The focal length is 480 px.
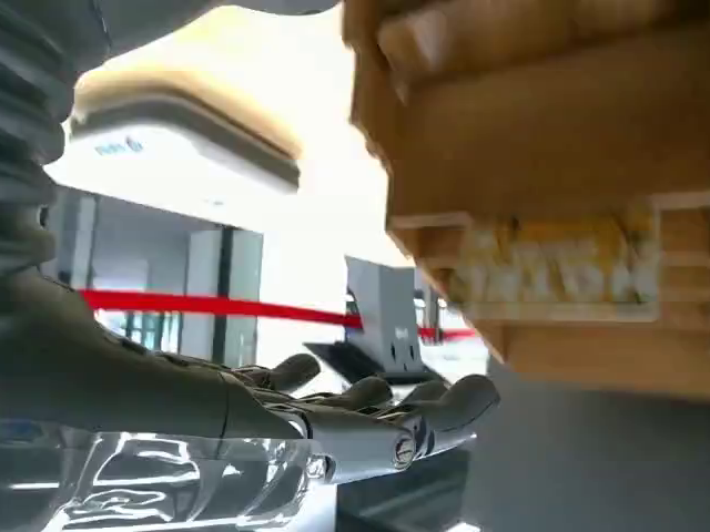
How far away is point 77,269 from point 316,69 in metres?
3.285

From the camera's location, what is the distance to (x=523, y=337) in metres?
0.259

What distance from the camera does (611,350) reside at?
0.765 ft

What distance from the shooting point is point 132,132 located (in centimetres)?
24.8

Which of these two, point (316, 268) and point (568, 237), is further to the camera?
point (316, 268)

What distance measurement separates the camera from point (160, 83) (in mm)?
245

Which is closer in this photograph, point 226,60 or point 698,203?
point 698,203

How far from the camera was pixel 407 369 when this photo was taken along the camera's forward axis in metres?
1.581

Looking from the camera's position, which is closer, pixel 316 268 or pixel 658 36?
pixel 658 36

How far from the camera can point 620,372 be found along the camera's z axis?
22.8cm

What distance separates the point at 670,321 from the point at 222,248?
12.376 feet

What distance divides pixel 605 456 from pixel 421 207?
0.200m

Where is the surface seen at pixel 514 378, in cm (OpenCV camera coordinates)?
(10.5, 7.4, 31.1)

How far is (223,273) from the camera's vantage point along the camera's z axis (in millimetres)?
3748

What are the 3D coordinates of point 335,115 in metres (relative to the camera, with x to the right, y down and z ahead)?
(-0.011, -0.084, 0.269)

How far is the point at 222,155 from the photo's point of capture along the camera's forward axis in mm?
273

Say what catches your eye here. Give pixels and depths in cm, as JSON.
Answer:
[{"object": "sensor", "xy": [183, 137], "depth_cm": 25.0}, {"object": "card", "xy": [557, 265], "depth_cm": 12.8}, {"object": "organizer", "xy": [596, 144], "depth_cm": 13.5}]

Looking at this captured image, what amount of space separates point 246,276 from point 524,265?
350.8cm
